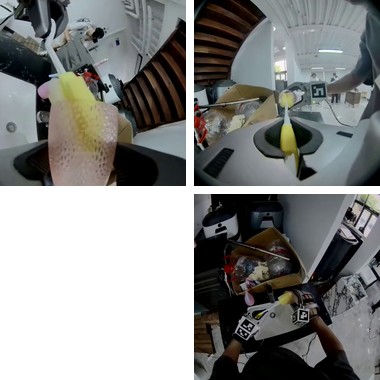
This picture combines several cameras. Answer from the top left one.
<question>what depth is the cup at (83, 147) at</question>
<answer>About 0.05 m.</answer>
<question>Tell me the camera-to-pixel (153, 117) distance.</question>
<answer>Roughly 1.37 m from the viewpoint.</answer>
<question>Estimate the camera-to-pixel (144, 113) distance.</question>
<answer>The camera is 1.61 m from pixel (144, 113).</answer>
